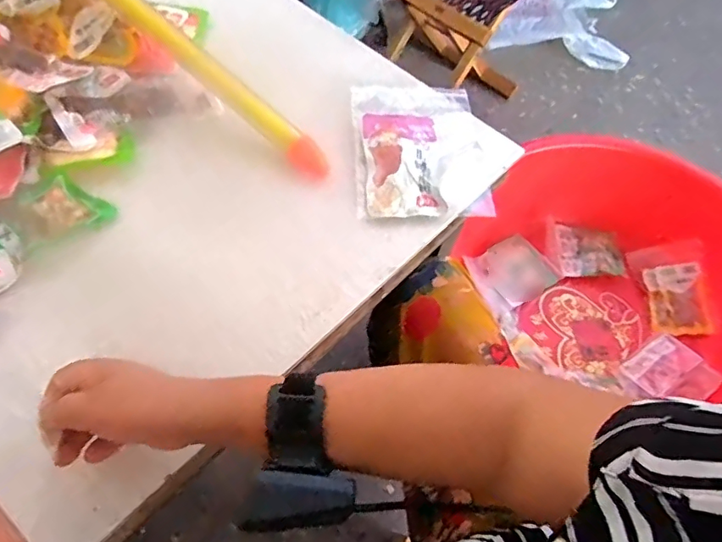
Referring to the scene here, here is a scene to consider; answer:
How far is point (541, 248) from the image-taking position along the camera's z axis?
1094 mm

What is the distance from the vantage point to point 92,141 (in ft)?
1.71

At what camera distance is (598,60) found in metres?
1.36

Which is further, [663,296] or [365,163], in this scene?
[663,296]

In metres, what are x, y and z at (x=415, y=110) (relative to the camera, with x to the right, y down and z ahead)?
(0.063, -0.184, 0.596)

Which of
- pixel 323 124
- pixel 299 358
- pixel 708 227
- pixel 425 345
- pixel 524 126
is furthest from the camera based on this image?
pixel 524 126

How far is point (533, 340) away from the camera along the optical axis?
3.159 ft

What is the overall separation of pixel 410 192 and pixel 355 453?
0.28 m

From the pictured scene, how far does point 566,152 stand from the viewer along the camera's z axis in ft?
3.36

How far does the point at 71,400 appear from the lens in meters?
0.33

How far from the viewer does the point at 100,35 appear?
585 mm

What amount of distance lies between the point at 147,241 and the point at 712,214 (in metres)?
0.98

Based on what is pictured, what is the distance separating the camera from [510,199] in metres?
1.09

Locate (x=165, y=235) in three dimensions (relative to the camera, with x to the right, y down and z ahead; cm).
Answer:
(-18.6, -3.4, 49.6)

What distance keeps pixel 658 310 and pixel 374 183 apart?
2.515ft

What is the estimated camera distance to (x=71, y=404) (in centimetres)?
32.6

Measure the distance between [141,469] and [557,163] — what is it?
3.042 ft

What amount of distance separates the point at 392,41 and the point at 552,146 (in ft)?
1.72

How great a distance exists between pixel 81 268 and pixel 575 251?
3.001 ft

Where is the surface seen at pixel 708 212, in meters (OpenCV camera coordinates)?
(0.646, -0.108, 0.967)

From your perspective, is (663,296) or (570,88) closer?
(663,296)

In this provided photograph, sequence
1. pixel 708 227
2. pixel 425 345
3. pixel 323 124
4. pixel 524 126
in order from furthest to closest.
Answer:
pixel 524 126 → pixel 708 227 → pixel 323 124 → pixel 425 345
